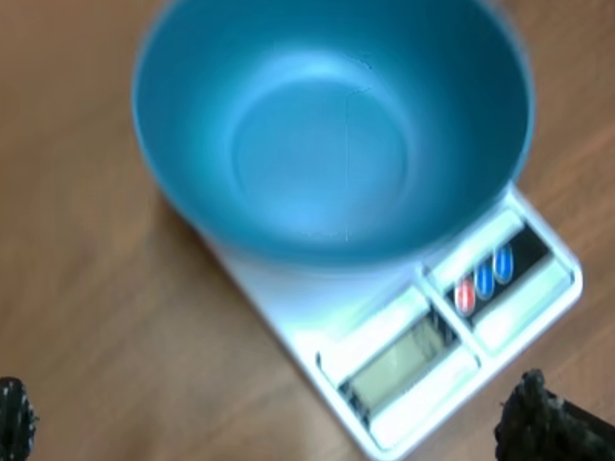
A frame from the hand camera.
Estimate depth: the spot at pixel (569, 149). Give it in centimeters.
Its depth is about 32.3 cm.

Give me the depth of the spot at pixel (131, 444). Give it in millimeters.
It's 247 mm away.

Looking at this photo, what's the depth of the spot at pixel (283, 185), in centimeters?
25.9 cm.

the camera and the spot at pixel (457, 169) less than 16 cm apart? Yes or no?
no

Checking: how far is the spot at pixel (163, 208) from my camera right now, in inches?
Maybe 11.6 in.

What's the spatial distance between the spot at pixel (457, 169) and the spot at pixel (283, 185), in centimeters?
8.6 cm or so.

